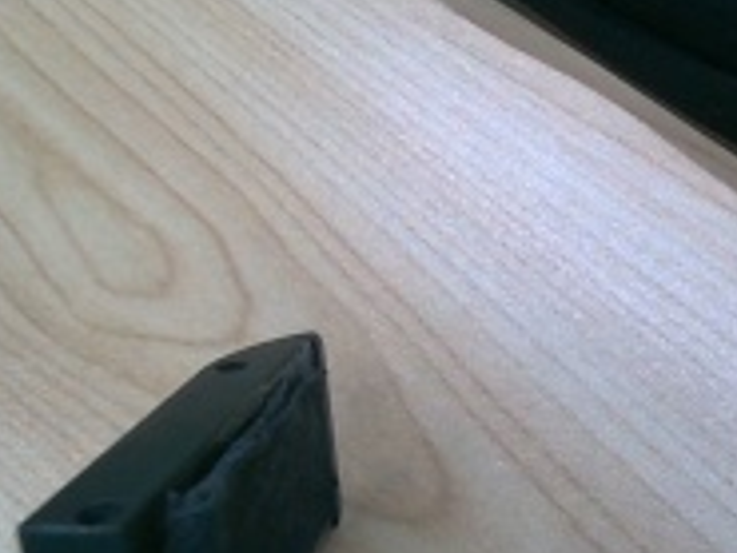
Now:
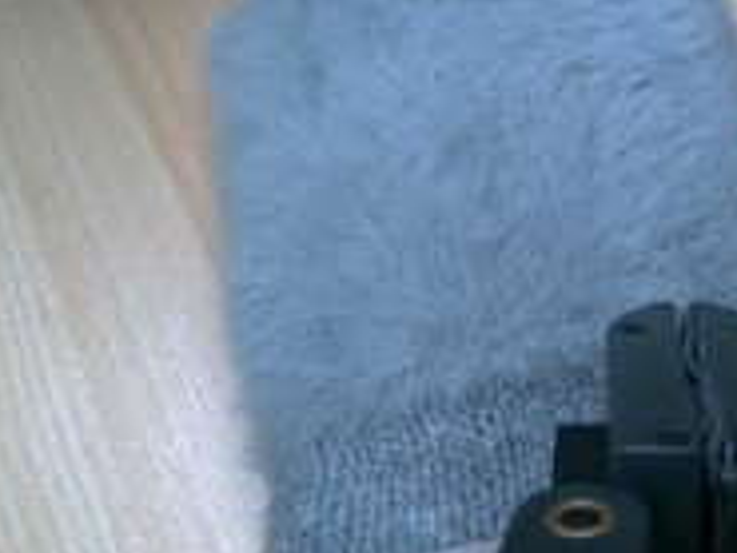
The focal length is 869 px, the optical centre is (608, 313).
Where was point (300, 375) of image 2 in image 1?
out of view
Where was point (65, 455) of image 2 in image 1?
out of view
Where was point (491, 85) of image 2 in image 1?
out of view
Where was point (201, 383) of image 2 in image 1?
out of view
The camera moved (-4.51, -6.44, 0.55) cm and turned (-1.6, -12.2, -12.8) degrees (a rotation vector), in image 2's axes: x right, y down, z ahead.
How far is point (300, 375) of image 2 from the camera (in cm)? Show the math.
Same point in image 1: out of view, so can't triangulate
Depth ≈ 12.1 cm
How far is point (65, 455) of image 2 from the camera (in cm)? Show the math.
Same point in image 1: out of view, so can't triangulate
Depth ≈ 14.1 cm
